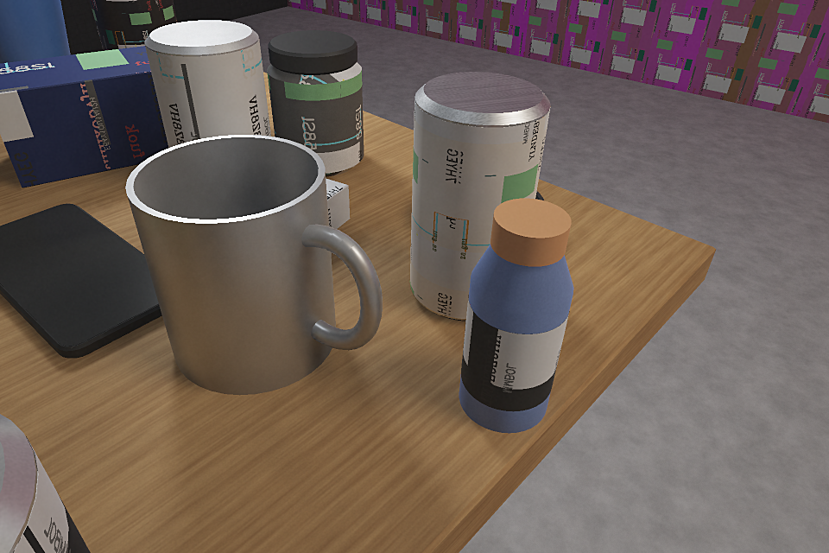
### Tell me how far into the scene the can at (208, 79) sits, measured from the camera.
39.0 cm.

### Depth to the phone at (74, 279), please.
35.0 cm.

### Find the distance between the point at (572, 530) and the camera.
105.7 cm.

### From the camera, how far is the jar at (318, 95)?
43.4 cm.

